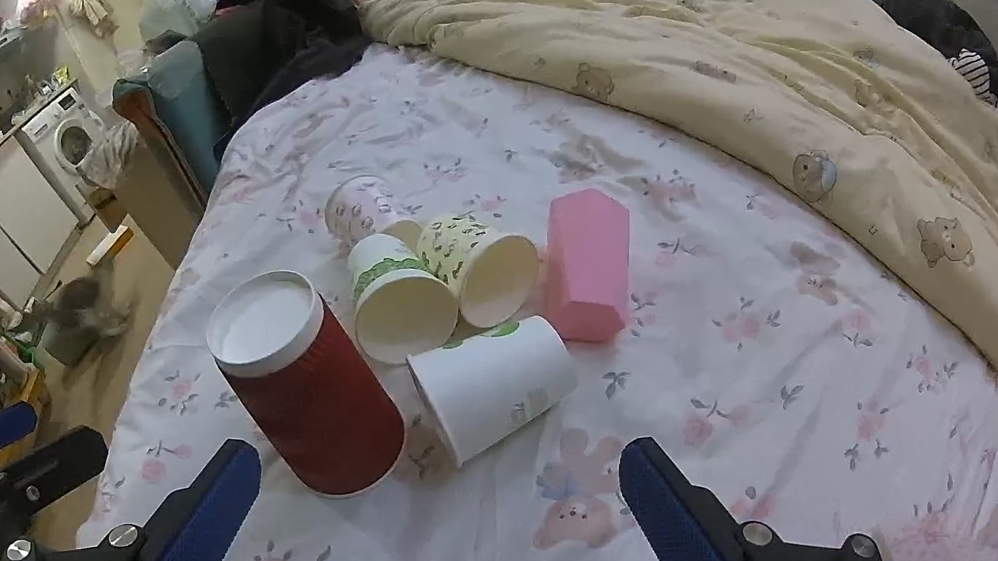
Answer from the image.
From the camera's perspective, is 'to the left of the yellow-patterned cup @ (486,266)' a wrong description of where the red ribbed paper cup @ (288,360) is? no
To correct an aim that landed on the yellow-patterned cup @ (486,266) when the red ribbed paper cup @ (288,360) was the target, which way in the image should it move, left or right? left
